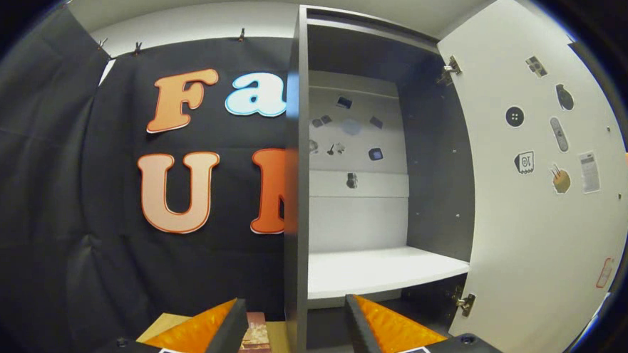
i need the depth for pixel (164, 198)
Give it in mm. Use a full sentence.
The camera is separated from pixel (164, 198) by 632 mm.
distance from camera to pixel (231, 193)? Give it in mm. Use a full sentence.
Seen from the camera, pixel (231, 193) lies at a depth of 670 mm.
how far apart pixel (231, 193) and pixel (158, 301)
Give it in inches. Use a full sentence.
Between pixel (231, 193) and pixel (158, 301), the distance is 23.2 in.
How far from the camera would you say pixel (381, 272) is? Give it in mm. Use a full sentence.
The depth of pixel (381, 272) is 366 mm.
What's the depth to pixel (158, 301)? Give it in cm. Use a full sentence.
The estimated depth of pixel (158, 301) from the camera is 59.3 cm.
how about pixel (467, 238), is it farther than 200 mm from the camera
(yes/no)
yes
